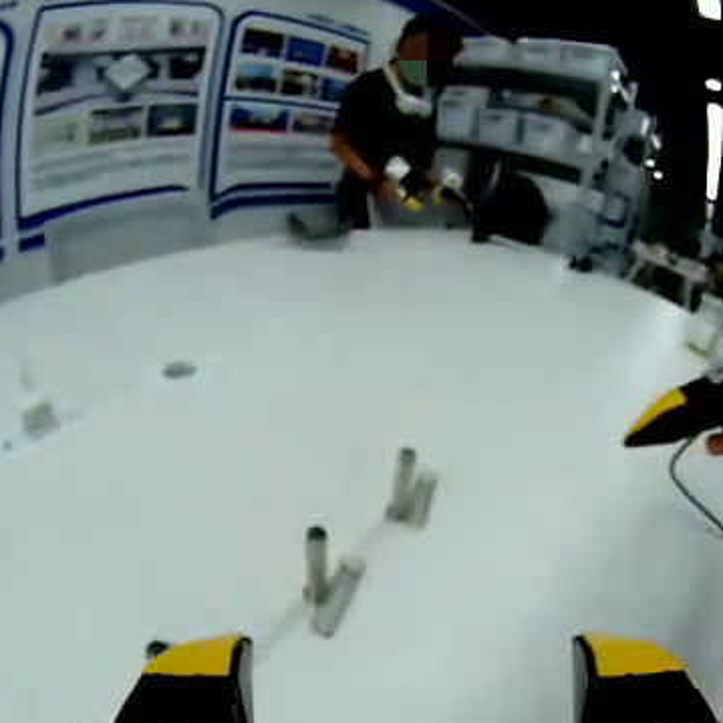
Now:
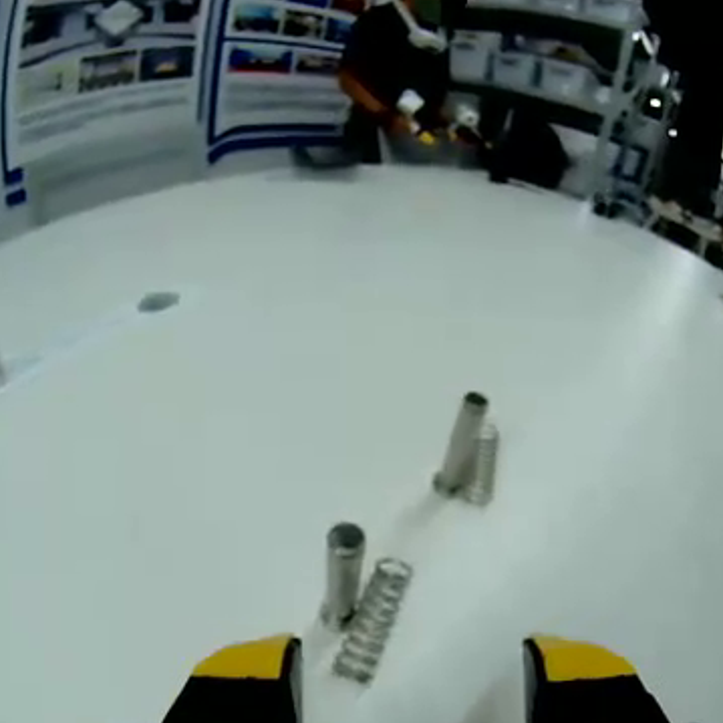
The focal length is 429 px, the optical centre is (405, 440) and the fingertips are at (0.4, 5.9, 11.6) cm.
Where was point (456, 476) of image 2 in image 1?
[401, 507]
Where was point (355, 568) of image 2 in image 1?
[324, 560]
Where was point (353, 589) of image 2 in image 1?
[323, 575]
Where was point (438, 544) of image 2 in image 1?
[384, 552]
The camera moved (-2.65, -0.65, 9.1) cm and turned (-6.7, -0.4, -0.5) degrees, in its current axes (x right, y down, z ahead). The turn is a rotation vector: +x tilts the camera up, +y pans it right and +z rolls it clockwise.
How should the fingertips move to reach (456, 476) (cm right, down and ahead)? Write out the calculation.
Match in image 1: (401, 507)
Lens distortion: small
With the camera's turn undone = (401, 507) rotated by (6.7, 0.4, 0.5) degrees = (404, 456)
Shift in x = 404 - 456 = -52 px
Pixels from centre = 404 - 405 = -1 px
Depth = (focal length * move right - pixels from centre * move ahead) / shift = (429 * (-2.65) - (-1) * 9.1) / (-52) = (-1136.85 - (-9.1)) / (-52) = -1127.75 / (-52) = 21.7 cm
Right of the camera = (x - centre x) * depth / focal length = (456 - 405) * 21.7 / 429 = 2.6 cm
Down from the camera = (y - centre y) * depth / focal length = (476 - 440) * 21.7 / 429 = 1.8 cm
Offset = (right, down, depth) - fingertips = (2.6, 1.8, 21.7) - (0.4, 5.9, 11.6) = (2.2, -4.1, 10.1) cm
Between the fingers? no
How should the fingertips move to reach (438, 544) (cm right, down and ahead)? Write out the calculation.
Match in image 1: (384, 552)
Lens distortion: small
With the camera's turn undone = (384, 552) rotated by (6.7, 0.4, 0.5) degrees = (387, 500)
Shift in x = 387 - 438 = -51 px
Pixels from centre = 387 - 405 = -18 px
Depth = (focal length * move right - pixels from centre * move ahead) / shift = (429 * (-2.65) - (-18) * 9.1) / (-51) = (-1136.85 - (-163.8)) / (-51) = -973.05 / (-51) = 19.1 cm
Right of the camera = (x - centre x) * depth / focal length = (438 - 405) * 19.1 / 429 = 1.5 cm
Down from the camera = (y - centre y) * depth / focal length = (544 - 440) * 19.1 / 429 = 4.6 cm
Offset = (right, down, depth) - fingertips = (1.5, 4.6, 19.1) - (0.4, 5.9, 11.6) = (1.1, -1.3, 7.5) cm
Between the fingers? no
